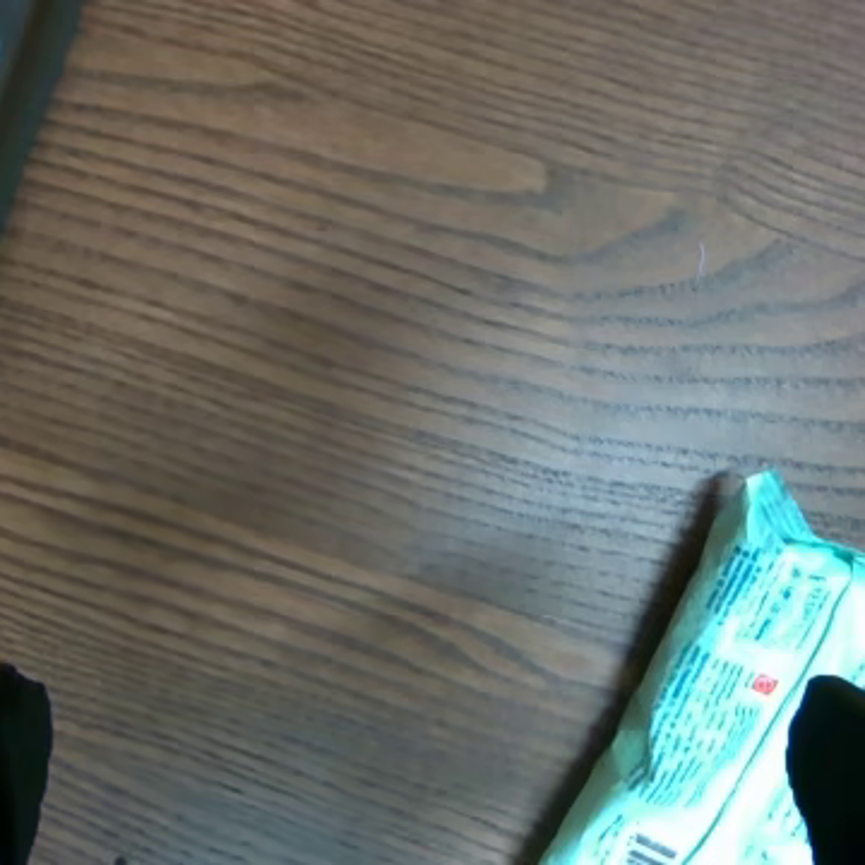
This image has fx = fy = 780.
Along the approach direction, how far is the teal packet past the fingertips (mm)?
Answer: 74
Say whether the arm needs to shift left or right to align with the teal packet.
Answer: right
